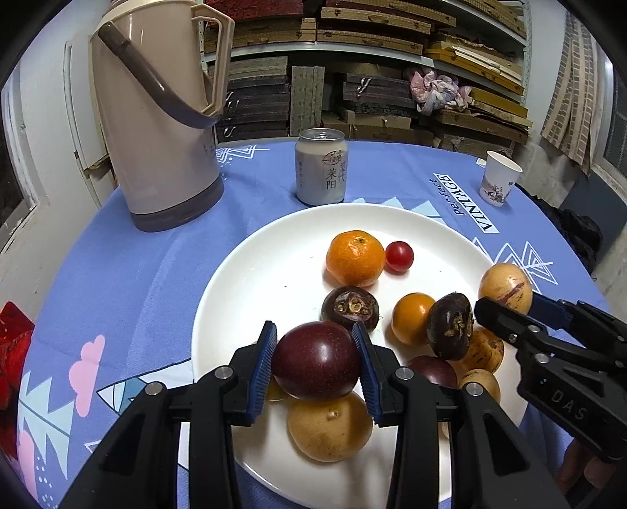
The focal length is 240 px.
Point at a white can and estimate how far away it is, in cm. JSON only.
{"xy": [321, 149], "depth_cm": 24.4}
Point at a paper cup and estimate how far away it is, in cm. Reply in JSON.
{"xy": [501, 174], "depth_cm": 28.7}
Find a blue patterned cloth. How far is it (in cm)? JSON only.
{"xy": [114, 327], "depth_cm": 17.0}
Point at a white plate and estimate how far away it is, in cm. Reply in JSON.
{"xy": [273, 278], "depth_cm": 20.2}
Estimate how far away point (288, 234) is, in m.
0.219
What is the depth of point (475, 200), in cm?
33.4
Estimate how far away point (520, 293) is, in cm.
10.7
